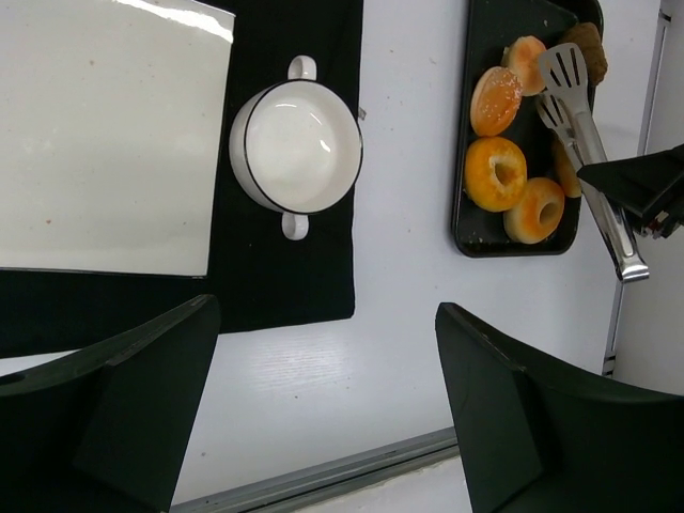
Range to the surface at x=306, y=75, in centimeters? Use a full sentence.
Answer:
The surface at x=306, y=75 sits 33.8 cm from the camera.
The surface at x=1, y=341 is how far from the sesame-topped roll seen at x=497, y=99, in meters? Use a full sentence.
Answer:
A string stretched from the sesame-topped roll seen at x=497, y=99 to the surface at x=1, y=341 would measure 0.498 m.
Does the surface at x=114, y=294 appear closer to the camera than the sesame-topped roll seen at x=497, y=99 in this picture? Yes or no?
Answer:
yes
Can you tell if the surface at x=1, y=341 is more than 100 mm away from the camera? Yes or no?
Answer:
yes
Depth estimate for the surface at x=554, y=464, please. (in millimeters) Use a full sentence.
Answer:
The surface at x=554, y=464 is at a depth of 72 mm.
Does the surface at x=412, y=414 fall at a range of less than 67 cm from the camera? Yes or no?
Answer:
yes
